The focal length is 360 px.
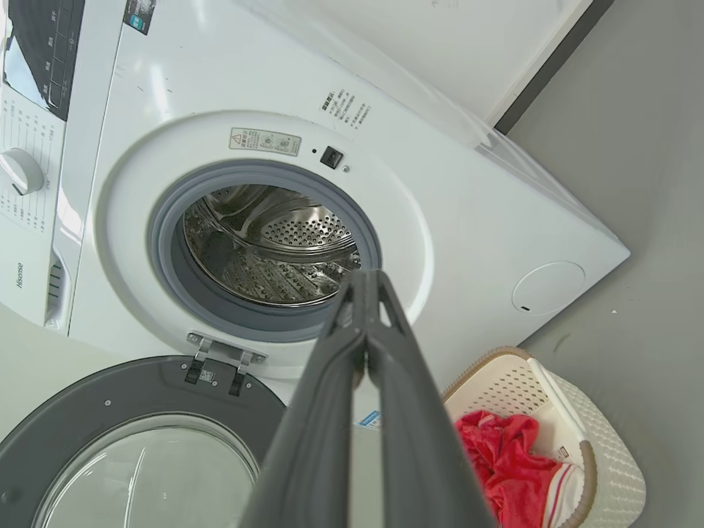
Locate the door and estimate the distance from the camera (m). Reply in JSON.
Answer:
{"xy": [121, 447], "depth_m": 0.512}

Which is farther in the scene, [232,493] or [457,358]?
[457,358]

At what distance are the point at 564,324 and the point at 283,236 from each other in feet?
2.123

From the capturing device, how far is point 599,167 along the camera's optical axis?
67.2cm

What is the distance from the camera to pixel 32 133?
1.371 ft

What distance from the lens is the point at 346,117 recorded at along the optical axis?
1.292 ft

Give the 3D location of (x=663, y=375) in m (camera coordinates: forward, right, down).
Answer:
(0.455, 0.406, 0.145)

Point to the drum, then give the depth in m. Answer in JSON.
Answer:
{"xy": [270, 245], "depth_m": 0.940}

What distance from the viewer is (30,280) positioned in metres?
0.552

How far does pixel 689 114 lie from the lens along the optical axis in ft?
1.806

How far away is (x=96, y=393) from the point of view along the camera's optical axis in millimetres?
530

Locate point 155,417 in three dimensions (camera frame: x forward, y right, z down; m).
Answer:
(0.545, -0.294, 0.230)

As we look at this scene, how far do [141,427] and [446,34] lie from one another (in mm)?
1002

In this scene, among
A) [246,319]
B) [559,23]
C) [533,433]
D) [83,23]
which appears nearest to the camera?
[83,23]

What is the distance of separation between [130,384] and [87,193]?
28.9cm

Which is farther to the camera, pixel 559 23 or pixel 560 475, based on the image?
pixel 559 23

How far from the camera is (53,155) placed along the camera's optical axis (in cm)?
43.0

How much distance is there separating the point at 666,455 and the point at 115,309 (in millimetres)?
793

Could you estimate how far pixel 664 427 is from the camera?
17.03 inches
